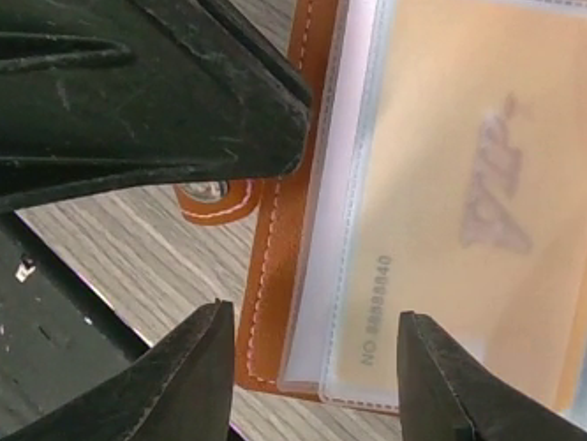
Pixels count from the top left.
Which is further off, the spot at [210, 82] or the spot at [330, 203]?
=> the spot at [330, 203]
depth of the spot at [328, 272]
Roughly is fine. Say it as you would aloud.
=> one hundred seventy-seven millimetres
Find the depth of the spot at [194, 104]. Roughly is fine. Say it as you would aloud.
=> one hundred twenty-two millimetres
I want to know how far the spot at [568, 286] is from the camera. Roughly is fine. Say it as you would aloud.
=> one hundred sixty-eight millimetres
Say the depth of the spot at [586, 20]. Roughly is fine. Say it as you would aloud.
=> one hundred sixty millimetres
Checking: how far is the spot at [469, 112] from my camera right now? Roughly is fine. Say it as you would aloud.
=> one hundred sixty-five millimetres
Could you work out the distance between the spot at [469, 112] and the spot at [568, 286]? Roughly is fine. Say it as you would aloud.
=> forty-five millimetres
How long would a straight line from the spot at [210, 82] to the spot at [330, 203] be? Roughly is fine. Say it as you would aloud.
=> fifty-nine millimetres
